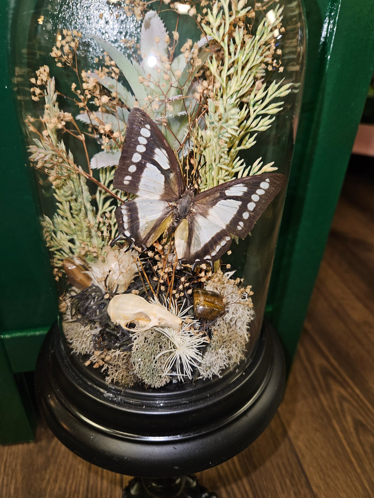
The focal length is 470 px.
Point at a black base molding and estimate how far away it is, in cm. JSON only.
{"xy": [159, 413], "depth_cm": 23.4}
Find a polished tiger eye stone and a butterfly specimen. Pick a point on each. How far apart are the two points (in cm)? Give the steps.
Polished tiger eye stone: at (207, 304), depth ≈ 24.4 cm
Butterfly specimen: at (180, 200), depth ≈ 22.4 cm
Gap across the image ≈ 5.4 cm
Depth gap = 24.4 - 22.4 = 2.0 cm
Straight-line distance = √(gap across the image² + depth gap²) = √(5.4² + 2.0²) = 5.8 cm
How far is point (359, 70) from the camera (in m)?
0.286
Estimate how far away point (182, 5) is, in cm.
21.5
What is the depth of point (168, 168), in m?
0.215
